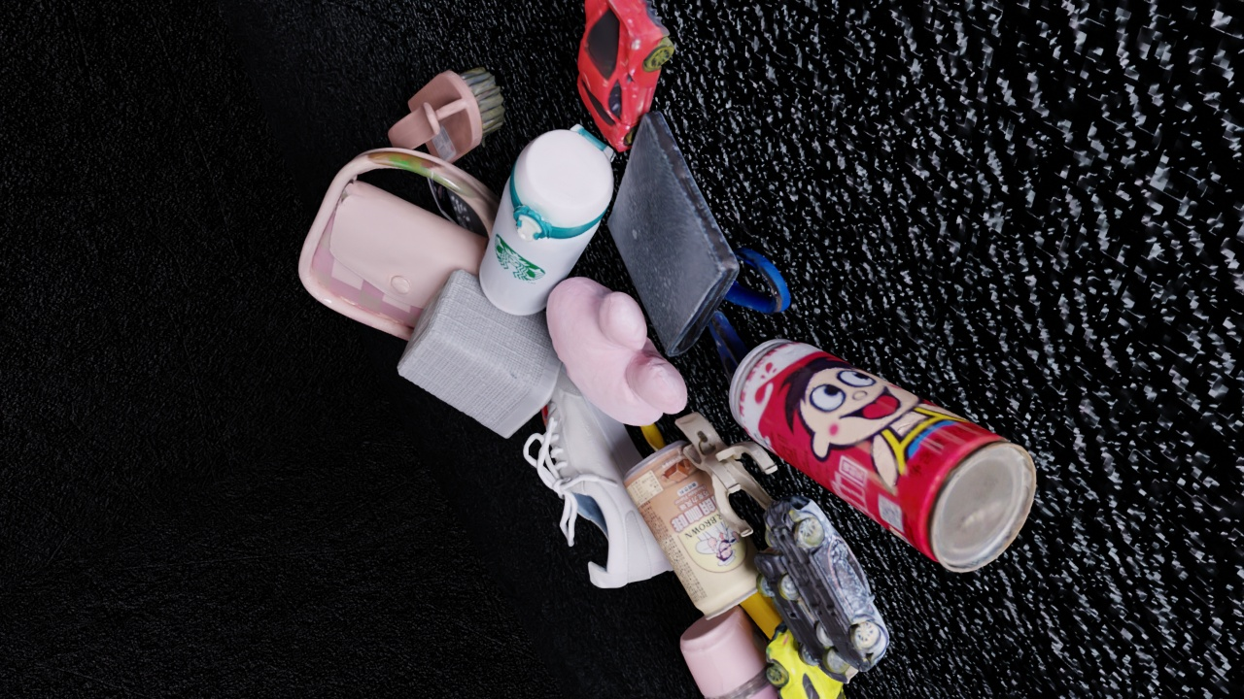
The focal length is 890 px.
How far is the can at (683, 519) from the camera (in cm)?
63.3
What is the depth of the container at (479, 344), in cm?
76.3
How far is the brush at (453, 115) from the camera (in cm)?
70.7
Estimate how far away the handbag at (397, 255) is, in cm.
78.4
